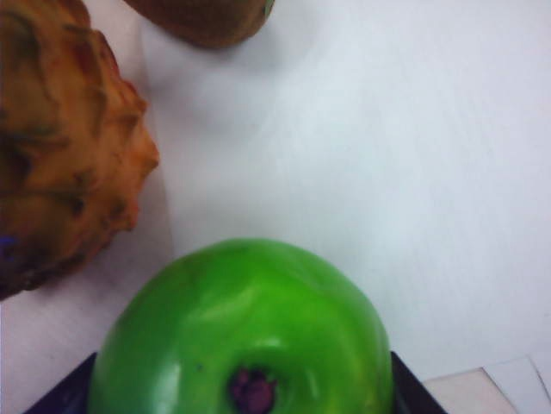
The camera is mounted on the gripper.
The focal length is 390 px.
[request] Report the depth difference of point x=424, y=111 with respect to point x=174, y=352.
(1) 168 mm (2) 101 mm
[reply] 2
[request] Measure how far point x=230, y=338 and the pineapple at x=60, y=147 are from each other.
(1) 167 mm (2) 53 mm (3) 296 mm (4) 94 mm
[reply] 2
[request] Looking at this photo, what's the depth of the apple at x=241, y=332?
(1) 78 mm (2) 50 mm
[reply] 1
[request] Distance of point x=389, y=105 from the lens?
(1) 112 mm (2) 72 mm (3) 176 mm
[reply] 3
